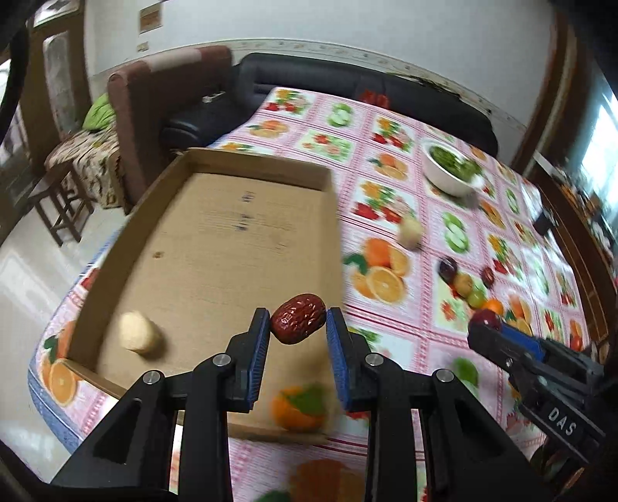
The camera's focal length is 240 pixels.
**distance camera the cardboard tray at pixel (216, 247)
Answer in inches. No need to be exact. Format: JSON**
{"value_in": 9}

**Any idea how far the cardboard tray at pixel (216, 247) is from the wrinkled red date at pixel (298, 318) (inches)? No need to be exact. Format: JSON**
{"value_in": 6}

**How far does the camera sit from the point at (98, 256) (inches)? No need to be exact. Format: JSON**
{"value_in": 8}

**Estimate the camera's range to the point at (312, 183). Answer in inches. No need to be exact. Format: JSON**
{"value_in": 12}

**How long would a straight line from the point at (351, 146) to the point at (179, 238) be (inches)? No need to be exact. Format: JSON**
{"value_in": 14}

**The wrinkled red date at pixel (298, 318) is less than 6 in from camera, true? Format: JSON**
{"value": true}

